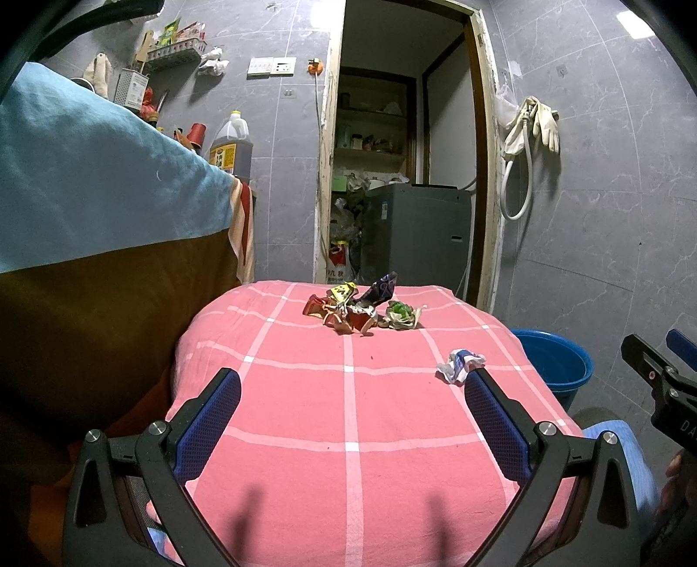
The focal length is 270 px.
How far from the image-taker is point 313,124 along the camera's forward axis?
77.5 cm

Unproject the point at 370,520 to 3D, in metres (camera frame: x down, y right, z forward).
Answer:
(0.131, 0.011, 0.114)

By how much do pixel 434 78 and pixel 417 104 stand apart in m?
0.31

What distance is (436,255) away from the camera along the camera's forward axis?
53.74 inches

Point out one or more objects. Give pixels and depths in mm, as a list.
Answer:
- blue bucket (555, 362): 507 mm
- single white-and-blue wrapper (459, 363): 258 mm
- pink checked tablecloth (348, 436): 181 mm

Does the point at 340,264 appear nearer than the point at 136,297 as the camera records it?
No

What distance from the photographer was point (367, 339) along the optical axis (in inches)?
12.89

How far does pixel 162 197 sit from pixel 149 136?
0.08 m

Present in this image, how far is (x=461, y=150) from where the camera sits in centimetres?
142.0

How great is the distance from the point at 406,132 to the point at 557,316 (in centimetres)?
193.3

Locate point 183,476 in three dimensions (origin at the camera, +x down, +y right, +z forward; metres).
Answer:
(0.055, -0.050, 0.054)

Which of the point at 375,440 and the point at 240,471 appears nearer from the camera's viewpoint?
the point at 240,471

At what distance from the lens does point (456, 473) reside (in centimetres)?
14.4

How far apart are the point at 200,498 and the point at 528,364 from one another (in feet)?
1.24

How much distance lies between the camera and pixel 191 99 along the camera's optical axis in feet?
2.14

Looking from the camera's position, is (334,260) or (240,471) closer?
(240,471)

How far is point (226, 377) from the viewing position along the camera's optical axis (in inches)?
3.91

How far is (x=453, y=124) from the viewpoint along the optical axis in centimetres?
144.8
